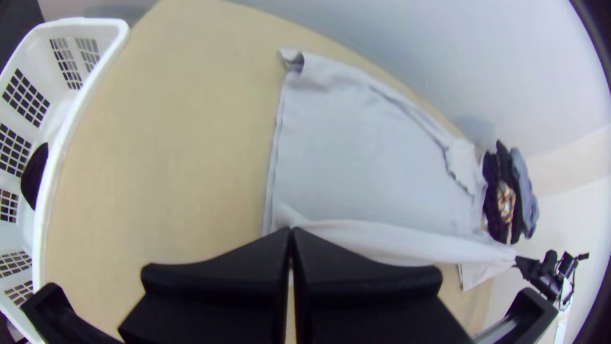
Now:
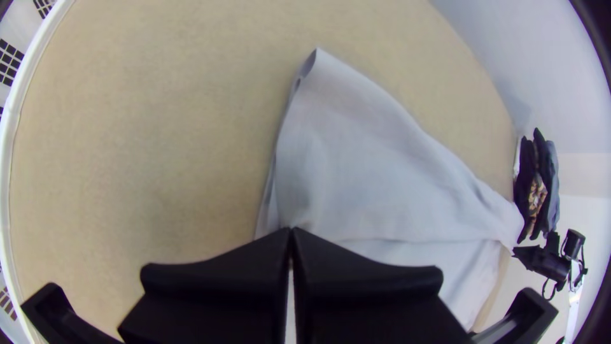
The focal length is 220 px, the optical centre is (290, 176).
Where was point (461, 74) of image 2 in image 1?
[392, 112]
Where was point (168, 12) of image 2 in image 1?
[169, 98]
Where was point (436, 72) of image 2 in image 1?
[360, 117]
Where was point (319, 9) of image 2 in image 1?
[261, 90]
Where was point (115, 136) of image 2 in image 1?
[141, 171]
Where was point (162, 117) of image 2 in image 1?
[169, 162]
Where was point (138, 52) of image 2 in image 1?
[153, 124]
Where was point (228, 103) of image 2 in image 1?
[204, 155]
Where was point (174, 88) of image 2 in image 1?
[175, 146]
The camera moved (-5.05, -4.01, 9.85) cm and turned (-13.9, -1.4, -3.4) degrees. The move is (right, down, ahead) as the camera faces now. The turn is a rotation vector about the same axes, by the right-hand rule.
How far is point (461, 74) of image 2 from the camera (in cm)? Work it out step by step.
In image 1: (392, 112)
Lens distortion: too large to triangulate
Depth ≈ 23.5 cm
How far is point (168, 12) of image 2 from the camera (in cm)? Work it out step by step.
In image 1: (169, 98)
Lens distortion: too large to triangulate
Depth ≈ 10.9 cm
